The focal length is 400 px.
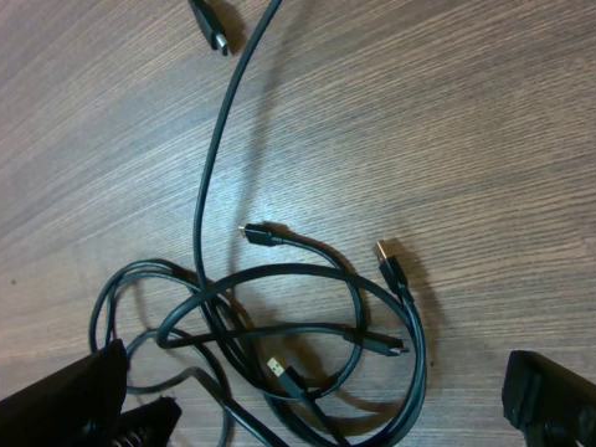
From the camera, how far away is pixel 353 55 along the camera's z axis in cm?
24.1

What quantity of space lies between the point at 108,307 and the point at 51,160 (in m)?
0.153

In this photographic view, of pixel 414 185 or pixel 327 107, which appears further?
pixel 327 107

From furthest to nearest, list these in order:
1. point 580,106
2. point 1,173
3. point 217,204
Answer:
point 1,173, point 217,204, point 580,106

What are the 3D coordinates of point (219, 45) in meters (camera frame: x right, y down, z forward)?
(-0.054, -0.124, 0.283)

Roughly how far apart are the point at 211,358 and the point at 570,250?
259 millimetres

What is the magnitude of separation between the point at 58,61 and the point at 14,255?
213 millimetres

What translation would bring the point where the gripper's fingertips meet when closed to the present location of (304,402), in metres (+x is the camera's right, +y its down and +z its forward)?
(0.000, 0.085, 0.173)

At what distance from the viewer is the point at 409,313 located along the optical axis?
23.0 cm

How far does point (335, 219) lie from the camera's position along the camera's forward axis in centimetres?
25.7

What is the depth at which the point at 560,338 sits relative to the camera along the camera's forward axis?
0.201 meters

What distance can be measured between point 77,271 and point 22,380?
0.175 metres

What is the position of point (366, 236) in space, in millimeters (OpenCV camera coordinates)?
(43, 8, 248)

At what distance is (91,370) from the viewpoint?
0.271 ft

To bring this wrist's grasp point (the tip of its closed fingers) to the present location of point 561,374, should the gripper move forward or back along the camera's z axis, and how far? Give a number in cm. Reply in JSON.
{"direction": "back", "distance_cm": 1.9}

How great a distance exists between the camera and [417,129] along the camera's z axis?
0.744 ft

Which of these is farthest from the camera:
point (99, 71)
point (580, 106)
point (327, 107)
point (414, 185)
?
point (99, 71)

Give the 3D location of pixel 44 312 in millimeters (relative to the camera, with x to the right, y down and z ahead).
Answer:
(-262, 92, 431)

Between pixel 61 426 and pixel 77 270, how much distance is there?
1.187ft

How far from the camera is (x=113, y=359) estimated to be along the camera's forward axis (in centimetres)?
9.1

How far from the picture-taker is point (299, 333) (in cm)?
27.8

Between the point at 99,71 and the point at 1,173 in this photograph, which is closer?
the point at 99,71

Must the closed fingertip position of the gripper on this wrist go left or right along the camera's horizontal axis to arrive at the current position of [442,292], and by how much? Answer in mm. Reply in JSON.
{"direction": "right", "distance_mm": 79}

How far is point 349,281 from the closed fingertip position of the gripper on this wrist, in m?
0.157

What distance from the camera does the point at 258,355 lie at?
0.298m

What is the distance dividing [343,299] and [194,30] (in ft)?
0.728

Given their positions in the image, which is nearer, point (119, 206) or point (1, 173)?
point (119, 206)
